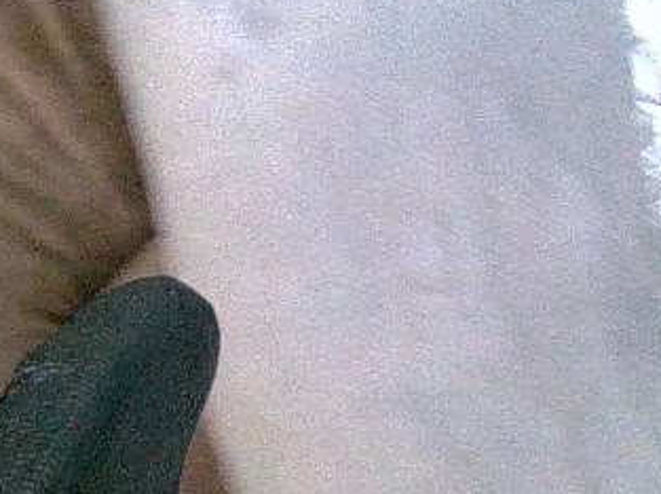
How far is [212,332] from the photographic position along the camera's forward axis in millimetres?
107

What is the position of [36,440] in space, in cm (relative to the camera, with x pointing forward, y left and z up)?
(6.9, 2.3, -1.5)

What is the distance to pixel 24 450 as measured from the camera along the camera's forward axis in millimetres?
68

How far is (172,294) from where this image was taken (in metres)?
0.10

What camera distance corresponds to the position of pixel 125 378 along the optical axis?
0.250 ft

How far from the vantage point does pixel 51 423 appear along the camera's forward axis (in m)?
0.07

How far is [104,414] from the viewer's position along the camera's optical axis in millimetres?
72

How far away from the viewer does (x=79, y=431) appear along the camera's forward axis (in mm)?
70

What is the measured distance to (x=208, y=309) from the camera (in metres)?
0.11

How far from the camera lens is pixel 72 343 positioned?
87 millimetres
